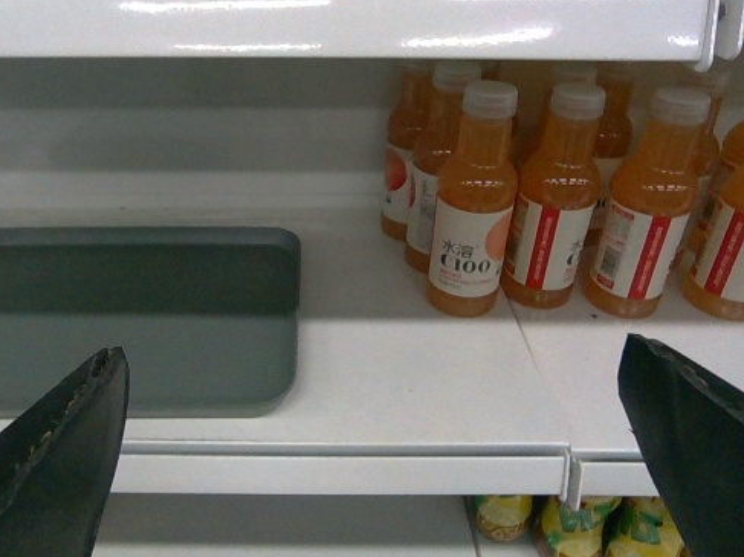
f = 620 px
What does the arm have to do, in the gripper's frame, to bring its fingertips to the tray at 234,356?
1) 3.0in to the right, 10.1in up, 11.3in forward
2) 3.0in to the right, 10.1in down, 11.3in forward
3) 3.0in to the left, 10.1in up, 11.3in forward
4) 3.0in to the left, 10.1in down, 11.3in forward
4) 3.0in to the left, 10.1in down, 11.3in forward
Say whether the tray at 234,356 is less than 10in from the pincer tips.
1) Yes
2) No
2) No
